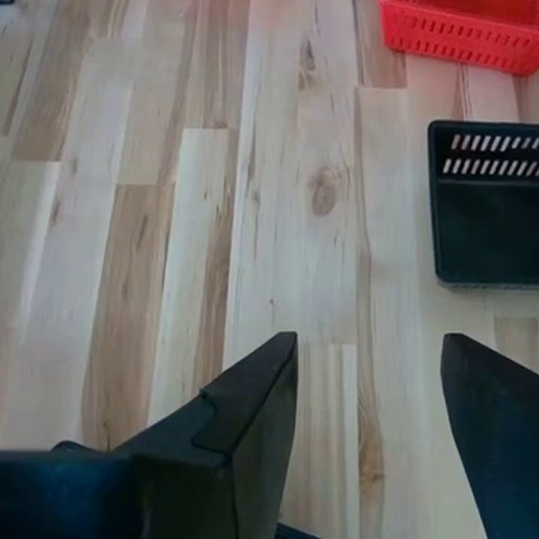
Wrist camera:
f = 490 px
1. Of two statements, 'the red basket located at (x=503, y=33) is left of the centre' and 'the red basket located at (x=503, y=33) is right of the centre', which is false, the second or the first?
The first
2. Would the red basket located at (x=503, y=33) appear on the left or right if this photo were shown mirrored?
Left
